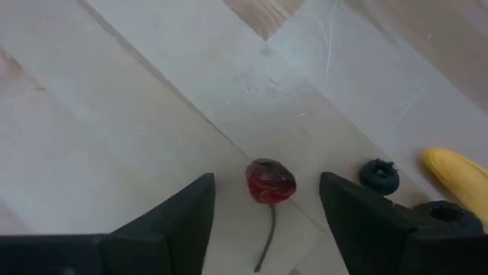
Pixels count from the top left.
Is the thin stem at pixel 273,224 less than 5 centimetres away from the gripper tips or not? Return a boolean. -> True
